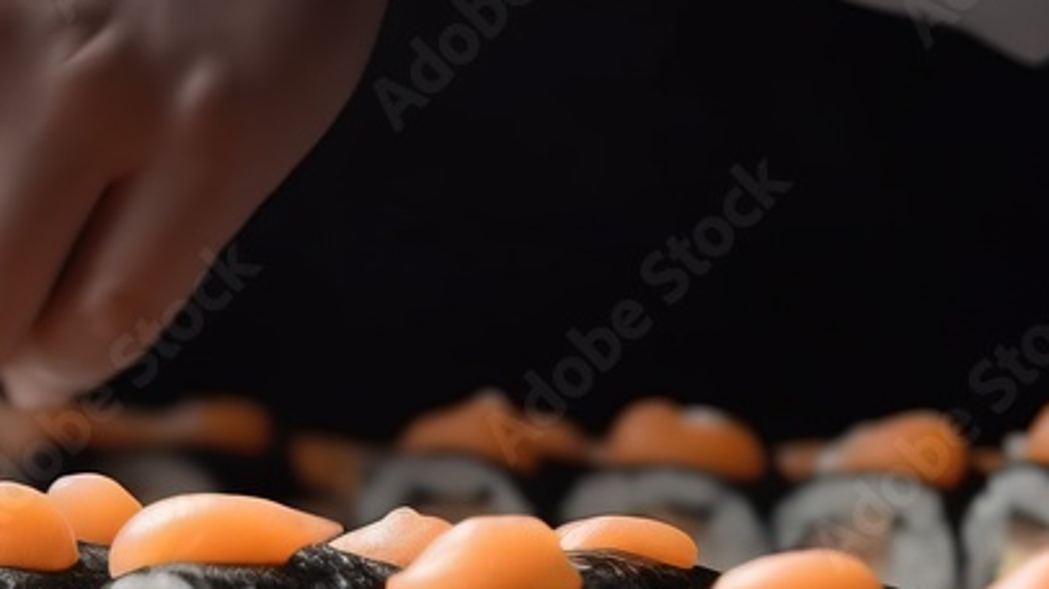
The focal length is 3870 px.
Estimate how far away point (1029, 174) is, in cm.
74.4
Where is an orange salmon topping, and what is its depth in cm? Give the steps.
Pixel: (215, 533)
Edges: (114, 541), (337, 525)
Apparent size = √((337 - 114)² + (541 - 525)²) = 224 px
True size ≈ 2.9 cm
Distance from the camera = focal length × true size / apparent size = 3870 × 2.9 / 224 = 50.1 cm
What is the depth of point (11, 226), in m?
0.516
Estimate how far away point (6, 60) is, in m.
0.512
